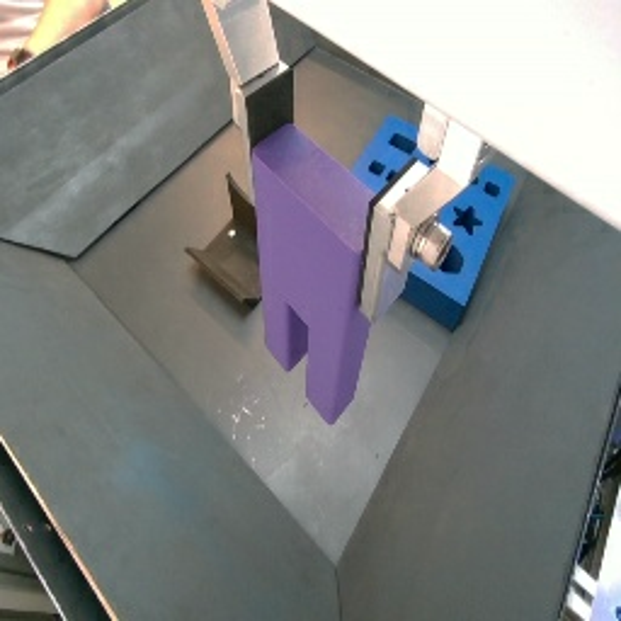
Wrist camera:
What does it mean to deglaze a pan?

Loosening browned bits with liquid

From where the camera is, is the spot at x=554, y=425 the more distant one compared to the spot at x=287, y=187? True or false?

true

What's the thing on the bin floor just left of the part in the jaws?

A dark, angled bracket-like piece

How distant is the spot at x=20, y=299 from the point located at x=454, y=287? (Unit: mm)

566

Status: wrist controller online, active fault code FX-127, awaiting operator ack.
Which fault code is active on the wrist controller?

FX-127

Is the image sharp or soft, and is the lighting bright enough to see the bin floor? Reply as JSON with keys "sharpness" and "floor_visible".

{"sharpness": "slightly soft", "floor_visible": true}

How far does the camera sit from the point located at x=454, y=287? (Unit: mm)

514

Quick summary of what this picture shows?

A two-jaw metal gripper holds a purple two-legged block above a grey sloped-sided bin that also contains a blue block with shaped holes and a dark bracket-like part.

